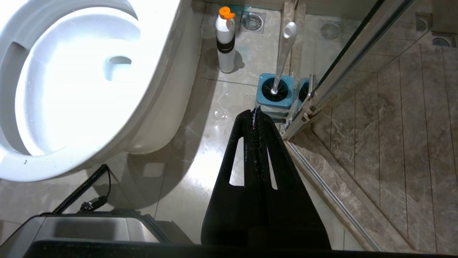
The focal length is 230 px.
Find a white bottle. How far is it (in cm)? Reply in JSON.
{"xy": [224, 24], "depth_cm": 65.2}
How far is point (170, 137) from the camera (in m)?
0.78
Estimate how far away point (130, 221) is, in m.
0.50
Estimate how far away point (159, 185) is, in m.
0.77
